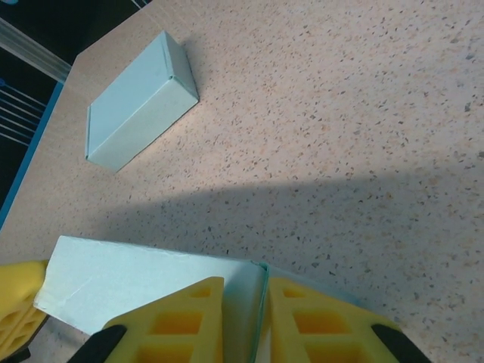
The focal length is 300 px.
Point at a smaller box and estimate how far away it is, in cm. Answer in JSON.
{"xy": [153, 91], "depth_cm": 31.2}
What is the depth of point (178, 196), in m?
0.289
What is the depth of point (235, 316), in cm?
8.8
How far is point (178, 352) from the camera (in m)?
0.056
